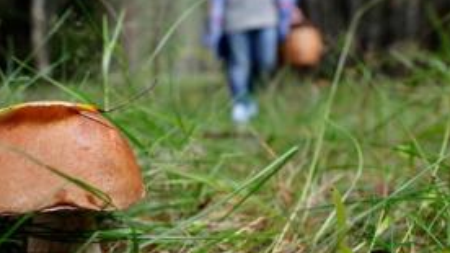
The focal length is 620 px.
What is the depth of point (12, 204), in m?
1.656
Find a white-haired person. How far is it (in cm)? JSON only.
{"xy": [248, 2], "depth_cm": 457.3}
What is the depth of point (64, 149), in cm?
169.5
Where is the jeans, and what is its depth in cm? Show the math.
Pixel: (250, 61)
Endpoints: (235, 102), (261, 28)
Size in pixels = √((261 - 235)² + (102 - 28)²) = 78 px
Real size ≈ 58.3 cm
Depth = focal length · real size / size in pixels = 620 · 58.3 / 78 = 463.4 cm
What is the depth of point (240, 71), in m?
4.634
